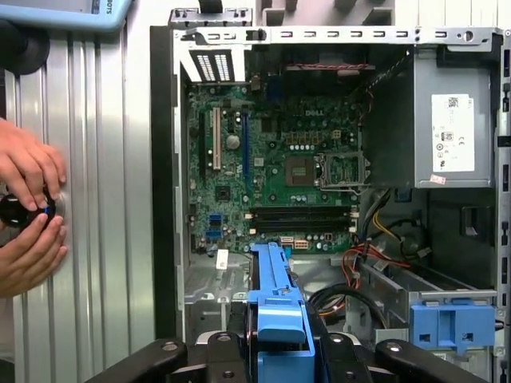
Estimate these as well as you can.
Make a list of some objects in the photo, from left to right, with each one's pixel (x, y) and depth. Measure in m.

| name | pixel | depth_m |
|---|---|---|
| green computer motherboard | [286, 171] | 0.452 |
| gray power supply unit | [431, 124] | 0.314 |

